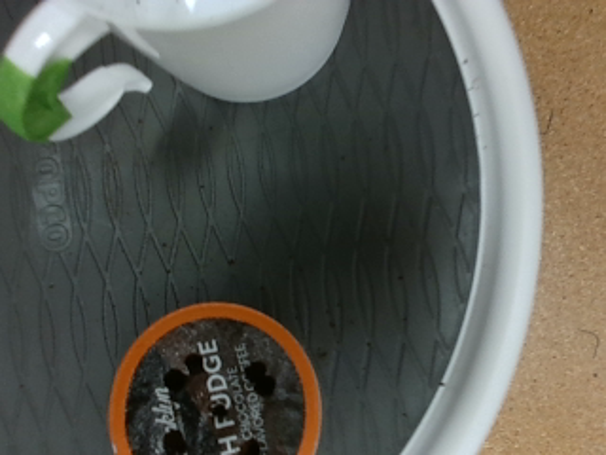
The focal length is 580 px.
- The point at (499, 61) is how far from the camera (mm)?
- The camera is 174 mm from the point at (499, 61).
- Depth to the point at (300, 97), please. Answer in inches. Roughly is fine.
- It's 7 in away.
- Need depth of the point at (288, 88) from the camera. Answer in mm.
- Its depth is about 180 mm.
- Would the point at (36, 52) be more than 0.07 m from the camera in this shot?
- Yep.
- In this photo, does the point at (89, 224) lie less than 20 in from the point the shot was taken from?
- Yep.
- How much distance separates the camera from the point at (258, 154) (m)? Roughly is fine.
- It's about 0.18 m away.
